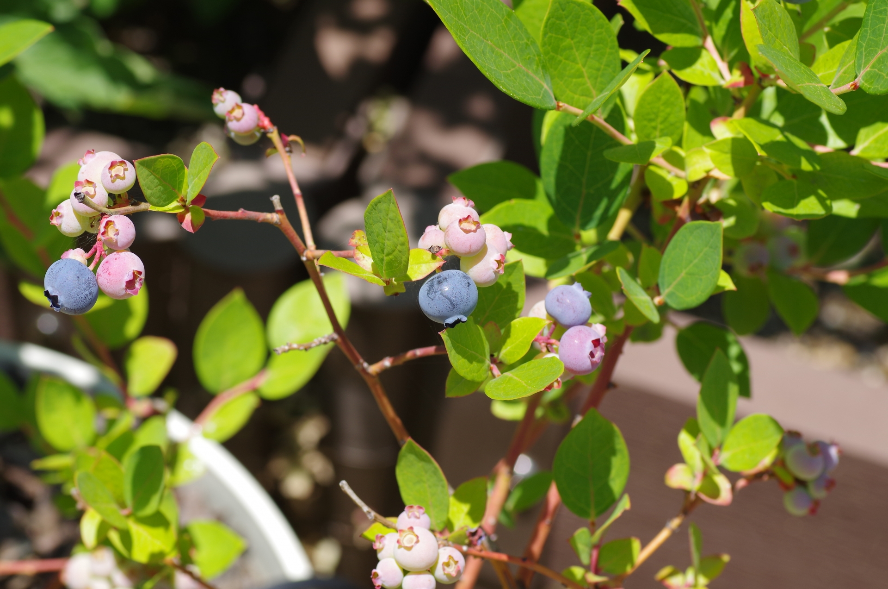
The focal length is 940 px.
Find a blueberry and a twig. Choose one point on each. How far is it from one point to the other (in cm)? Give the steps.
Blueberry: at (448, 297), depth ≈ 20.2 cm
Twig: at (406, 358), depth ≈ 23.5 cm
Difference across the image ≈ 1.9 cm
Depth difference = 23.5 - 20.2 = 3.3 cm
Total distance = sqrt(difference across the image^2 + depth difference^2) = sqrt(1.9^2 + 3.3^2) = 3.8 cm
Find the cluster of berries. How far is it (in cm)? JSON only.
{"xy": [107, 231], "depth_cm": 20.5}
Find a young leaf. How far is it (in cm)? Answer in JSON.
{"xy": [591, 466], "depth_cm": 26.1}
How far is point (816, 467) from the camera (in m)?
0.273
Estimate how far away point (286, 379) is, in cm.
37.1
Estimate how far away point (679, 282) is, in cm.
24.2
